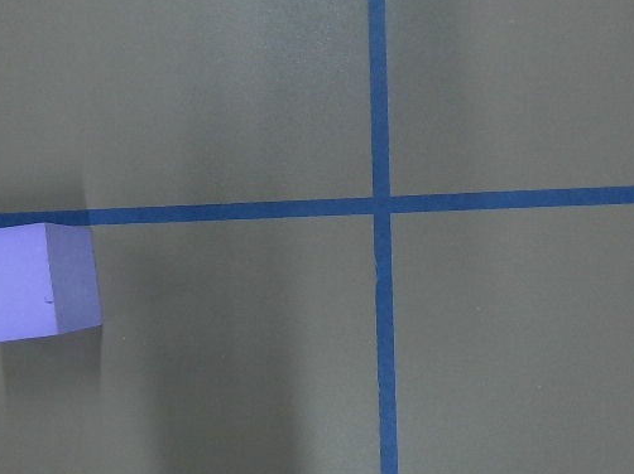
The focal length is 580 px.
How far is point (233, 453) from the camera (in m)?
0.356
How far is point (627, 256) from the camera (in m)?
0.334
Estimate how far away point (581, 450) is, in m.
0.335
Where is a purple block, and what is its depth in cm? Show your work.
Location: (18, 283)
Edge pixels: (13, 227), (27, 336)
Apparent span = sqrt((27 - 13)**2 + (336 - 227)**2) = 110 px
Real span ~ 5.8 cm
Depth = focal length * real span / apparent span = 580 * 5.8 / 110 = 30.6 cm
